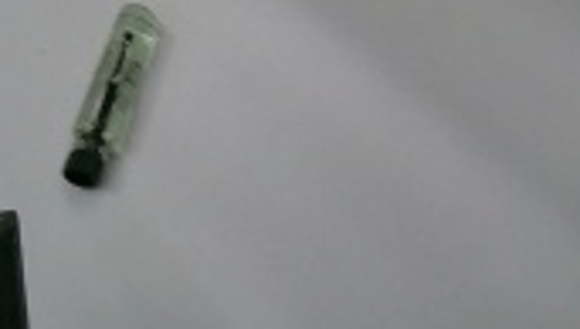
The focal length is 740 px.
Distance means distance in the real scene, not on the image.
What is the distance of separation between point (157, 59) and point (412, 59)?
6.5cm

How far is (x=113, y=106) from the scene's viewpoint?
176mm

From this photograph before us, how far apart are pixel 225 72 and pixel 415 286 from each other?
7.5 centimetres

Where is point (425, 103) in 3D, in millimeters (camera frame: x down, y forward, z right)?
(-14, 173, 32)

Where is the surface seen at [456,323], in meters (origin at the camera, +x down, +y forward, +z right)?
(0.030, 0.138, 0.032)

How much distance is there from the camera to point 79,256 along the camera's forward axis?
0.157 meters

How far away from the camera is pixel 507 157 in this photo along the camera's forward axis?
161 mm

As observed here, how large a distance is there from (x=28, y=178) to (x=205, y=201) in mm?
43

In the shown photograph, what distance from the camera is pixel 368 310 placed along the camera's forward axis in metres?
0.142

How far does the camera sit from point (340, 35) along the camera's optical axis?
19.0 cm

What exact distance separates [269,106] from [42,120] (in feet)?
0.184

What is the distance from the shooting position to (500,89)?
0.568 ft

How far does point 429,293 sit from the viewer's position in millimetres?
143

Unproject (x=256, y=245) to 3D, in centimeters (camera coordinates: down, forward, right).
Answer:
(1.7, 15.4, -0.7)

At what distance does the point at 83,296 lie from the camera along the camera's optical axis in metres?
0.151

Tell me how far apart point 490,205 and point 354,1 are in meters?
0.072

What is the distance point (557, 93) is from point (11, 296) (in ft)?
0.435

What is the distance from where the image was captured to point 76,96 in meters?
0.186
